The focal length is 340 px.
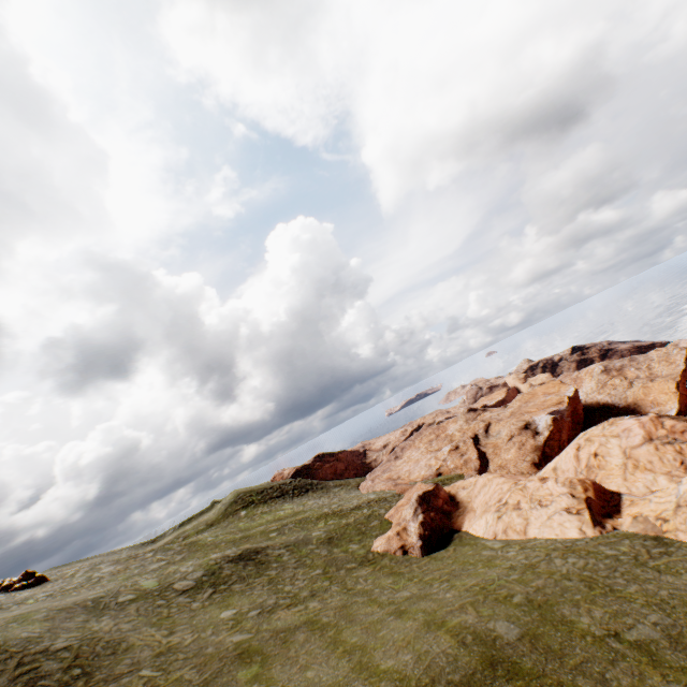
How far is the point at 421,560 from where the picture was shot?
76.0 ft

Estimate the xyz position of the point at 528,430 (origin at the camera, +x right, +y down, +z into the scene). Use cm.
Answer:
(2397, 1133, 4447)

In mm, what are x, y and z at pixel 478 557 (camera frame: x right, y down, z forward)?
(8175, 12995, 20844)

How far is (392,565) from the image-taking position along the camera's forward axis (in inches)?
926

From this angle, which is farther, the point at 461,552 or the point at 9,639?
the point at 461,552

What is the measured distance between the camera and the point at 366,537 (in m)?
30.0

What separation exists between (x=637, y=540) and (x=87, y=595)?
33131 mm

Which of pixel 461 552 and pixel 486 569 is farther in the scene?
pixel 461 552

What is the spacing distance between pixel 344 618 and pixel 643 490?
21.5 m

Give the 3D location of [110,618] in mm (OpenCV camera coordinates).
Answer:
(-12489, 14729, 18375)

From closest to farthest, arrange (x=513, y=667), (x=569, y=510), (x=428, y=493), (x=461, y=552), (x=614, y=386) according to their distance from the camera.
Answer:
(x=513, y=667) < (x=569, y=510) < (x=461, y=552) < (x=428, y=493) < (x=614, y=386)

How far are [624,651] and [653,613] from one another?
8.28ft

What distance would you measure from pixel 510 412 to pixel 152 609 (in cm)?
5528

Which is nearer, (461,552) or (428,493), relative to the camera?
(461,552)

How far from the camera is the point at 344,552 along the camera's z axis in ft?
89.2

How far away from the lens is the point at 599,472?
1041 inches

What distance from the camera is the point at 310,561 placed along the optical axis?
85.3ft

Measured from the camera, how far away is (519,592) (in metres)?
14.5

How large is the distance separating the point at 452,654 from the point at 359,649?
3806 millimetres

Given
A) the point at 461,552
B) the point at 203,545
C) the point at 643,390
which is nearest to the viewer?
the point at 461,552

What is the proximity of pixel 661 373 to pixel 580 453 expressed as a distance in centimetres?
4484

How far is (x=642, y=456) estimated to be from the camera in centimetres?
2512

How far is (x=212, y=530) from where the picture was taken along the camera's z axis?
49.5 m
